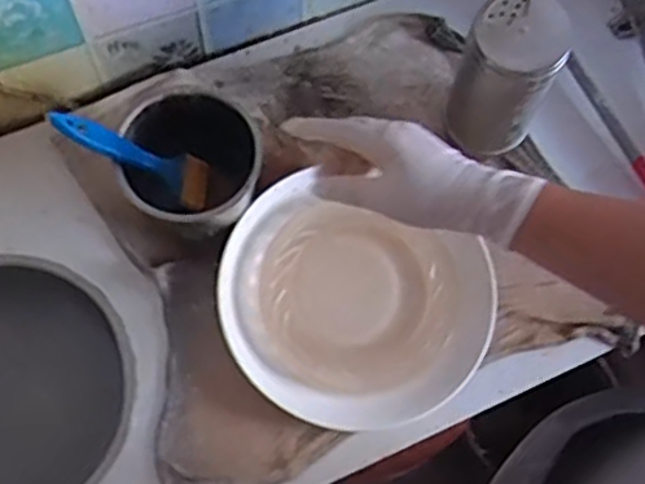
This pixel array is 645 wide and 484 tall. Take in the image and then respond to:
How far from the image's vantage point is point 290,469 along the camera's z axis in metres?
0.65

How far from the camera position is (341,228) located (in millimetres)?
709

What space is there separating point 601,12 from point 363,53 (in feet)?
0.80

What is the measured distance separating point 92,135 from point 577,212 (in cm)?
36.4

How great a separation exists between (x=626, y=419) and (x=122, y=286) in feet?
1.61

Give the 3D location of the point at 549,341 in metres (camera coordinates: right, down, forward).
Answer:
(0.198, 0.086, 0.692)

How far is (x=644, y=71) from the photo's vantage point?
77.7 cm

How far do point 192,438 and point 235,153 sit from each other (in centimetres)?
24.2

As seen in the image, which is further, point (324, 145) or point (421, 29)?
point (421, 29)

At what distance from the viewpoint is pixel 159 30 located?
71.7 cm

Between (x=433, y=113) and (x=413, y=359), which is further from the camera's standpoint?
(x=433, y=113)

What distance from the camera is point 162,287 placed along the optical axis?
693mm

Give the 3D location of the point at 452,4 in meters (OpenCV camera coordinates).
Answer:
(0.135, -0.246, 0.831)

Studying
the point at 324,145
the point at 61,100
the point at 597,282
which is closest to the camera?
the point at 597,282

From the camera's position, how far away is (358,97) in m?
0.78

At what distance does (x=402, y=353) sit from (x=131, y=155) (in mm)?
271

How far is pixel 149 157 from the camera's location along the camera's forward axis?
25.81 inches

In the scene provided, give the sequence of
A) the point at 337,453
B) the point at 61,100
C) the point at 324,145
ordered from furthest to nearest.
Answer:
the point at 61,100 > the point at 337,453 > the point at 324,145

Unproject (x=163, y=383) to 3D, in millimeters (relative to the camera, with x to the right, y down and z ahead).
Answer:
(-133, 119, 671)

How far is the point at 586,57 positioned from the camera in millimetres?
757

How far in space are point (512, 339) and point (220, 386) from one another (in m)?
0.25

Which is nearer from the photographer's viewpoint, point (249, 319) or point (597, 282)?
point (597, 282)

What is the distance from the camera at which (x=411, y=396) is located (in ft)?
2.14
